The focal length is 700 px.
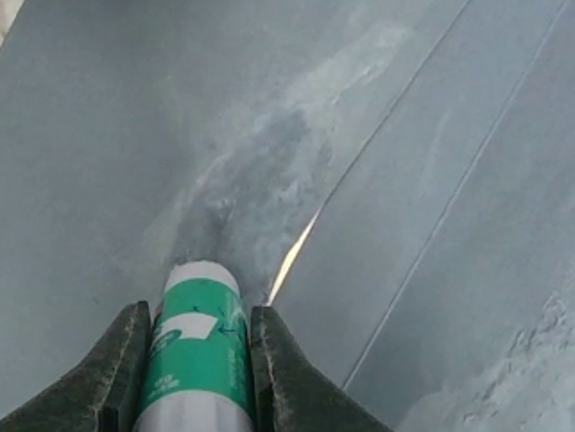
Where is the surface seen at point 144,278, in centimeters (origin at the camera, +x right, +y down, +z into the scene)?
(-3.4, 1.5, 16.5)

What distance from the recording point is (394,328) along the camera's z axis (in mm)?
169

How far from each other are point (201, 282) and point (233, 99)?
4.5 centimetres

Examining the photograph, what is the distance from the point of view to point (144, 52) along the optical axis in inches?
6.37

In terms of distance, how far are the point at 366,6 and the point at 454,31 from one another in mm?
21

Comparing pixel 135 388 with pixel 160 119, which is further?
pixel 160 119

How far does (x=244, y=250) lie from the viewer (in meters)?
0.166

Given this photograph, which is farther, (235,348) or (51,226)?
(51,226)

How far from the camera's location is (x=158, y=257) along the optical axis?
0.542 ft

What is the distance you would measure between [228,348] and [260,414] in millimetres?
17

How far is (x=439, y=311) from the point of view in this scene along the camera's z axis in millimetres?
170

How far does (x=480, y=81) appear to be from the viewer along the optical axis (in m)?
0.166

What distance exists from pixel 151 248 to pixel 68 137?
0.033m

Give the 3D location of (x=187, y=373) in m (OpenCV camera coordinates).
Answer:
(-0.016, 0.025, 0.112)

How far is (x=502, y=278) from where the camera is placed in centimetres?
17.0

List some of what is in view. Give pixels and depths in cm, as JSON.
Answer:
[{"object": "envelope", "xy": [500, 153], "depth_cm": 16.8}, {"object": "glue stick", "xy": [197, 413], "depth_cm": 10.3}]

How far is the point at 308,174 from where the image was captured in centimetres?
16.5
